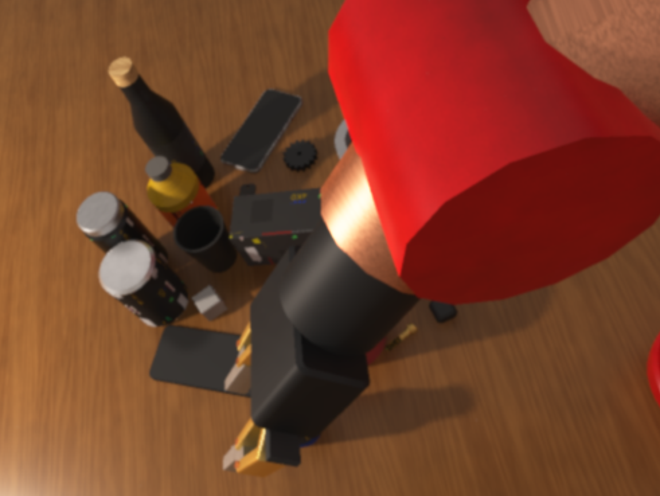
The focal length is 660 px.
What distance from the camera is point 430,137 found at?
23.3 cm

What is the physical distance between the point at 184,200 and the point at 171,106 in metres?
0.123

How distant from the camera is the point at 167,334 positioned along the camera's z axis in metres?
0.833

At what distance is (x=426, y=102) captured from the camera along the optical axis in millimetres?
239

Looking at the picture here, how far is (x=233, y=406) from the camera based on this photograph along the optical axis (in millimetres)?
776

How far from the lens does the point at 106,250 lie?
0.805 m

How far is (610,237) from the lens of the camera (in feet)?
0.900

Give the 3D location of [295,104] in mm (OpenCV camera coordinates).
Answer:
(-53, -213, 972)

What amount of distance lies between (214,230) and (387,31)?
633mm

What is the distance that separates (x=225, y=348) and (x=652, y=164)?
0.640 meters

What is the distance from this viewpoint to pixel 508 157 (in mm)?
212

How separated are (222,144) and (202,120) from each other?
65mm

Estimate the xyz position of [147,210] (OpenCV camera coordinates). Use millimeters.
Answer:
(-269, -55, 949)

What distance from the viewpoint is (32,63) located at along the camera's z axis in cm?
117.1

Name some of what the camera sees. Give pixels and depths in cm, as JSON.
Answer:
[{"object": "jar", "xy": [114, 223], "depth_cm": 77.4}, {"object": "cup", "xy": [203, 231], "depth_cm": 86.4}, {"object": "box", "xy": [273, 223], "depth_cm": 79.6}, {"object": "bottle", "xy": [160, 122], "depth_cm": 81.8}]
